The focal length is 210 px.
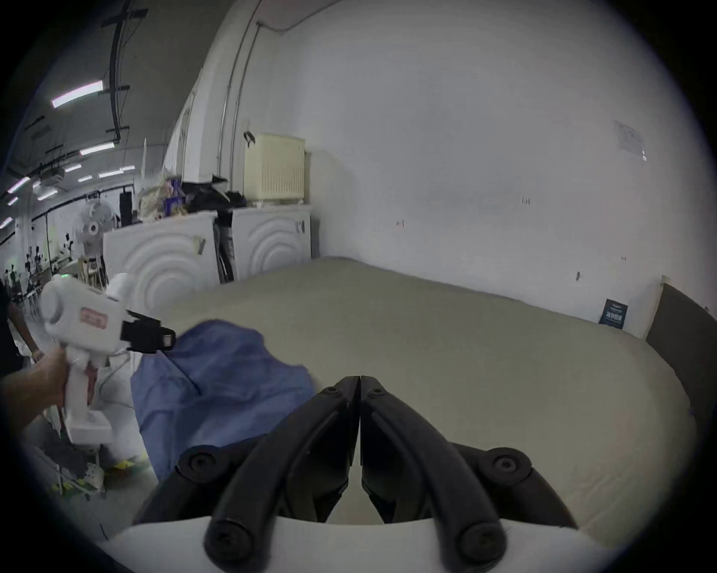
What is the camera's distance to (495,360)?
1.426ft

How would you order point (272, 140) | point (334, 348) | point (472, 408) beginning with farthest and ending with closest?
point (272, 140), point (334, 348), point (472, 408)

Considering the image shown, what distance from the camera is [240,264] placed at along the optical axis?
3.303 ft

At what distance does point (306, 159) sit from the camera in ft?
4.568

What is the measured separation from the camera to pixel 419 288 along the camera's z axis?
35.72 inches

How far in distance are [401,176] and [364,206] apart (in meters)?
0.292

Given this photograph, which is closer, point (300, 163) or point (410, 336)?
point (410, 336)

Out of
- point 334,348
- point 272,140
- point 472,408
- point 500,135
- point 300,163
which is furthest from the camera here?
point 300,163

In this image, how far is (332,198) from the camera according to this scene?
134.4cm

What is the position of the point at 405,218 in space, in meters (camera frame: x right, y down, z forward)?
(0.253, -0.369, 1.093)

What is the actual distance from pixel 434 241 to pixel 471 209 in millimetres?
253

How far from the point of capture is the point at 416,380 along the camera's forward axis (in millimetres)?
393

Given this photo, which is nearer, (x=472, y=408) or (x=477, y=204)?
(x=472, y=408)

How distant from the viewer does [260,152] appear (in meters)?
1.032

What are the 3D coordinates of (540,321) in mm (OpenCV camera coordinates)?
(714, 136, 625)

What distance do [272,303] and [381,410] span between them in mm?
684

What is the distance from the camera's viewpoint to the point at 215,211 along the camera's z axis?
836 mm

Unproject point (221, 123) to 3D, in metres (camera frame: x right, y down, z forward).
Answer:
(-1.200, -1.427, 1.223)

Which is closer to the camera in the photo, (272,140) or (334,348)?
(334,348)

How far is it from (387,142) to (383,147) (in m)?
0.040

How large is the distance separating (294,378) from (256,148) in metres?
1.310

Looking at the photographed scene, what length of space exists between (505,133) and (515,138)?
0.053 metres

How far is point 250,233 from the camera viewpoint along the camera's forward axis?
1018mm
